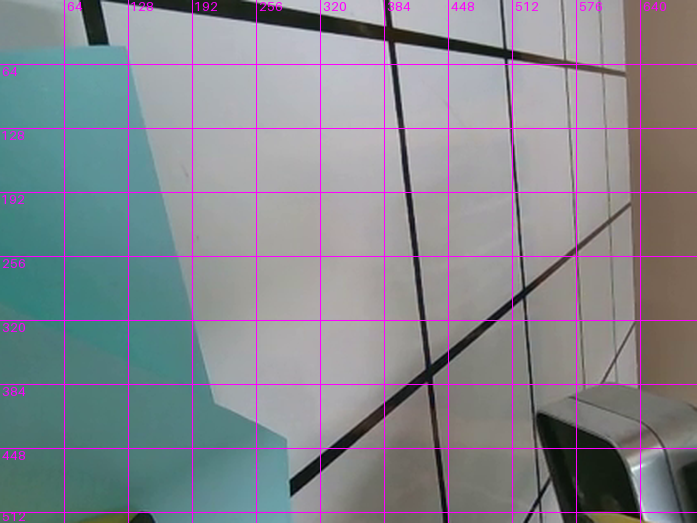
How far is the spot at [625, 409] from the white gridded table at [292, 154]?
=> I get 101 mm.
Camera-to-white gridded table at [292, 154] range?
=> Roughly 145 mm.
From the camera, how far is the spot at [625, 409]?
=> The camera is 157 mm from the spot at [625, 409].
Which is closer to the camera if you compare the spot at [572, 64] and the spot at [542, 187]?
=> The spot at [542, 187] is nearer.
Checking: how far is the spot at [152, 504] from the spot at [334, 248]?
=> They're about 74 mm apart.
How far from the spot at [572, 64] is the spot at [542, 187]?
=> Somewhere around 99 mm.
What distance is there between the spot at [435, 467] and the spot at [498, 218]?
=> approx 104 mm
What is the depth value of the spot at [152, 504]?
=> Approximately 105 mm.
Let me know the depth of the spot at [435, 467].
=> Roughly 204 mm from the viewpoint.
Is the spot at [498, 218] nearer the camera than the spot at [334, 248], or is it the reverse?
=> The spot at [334, 248] is closer.
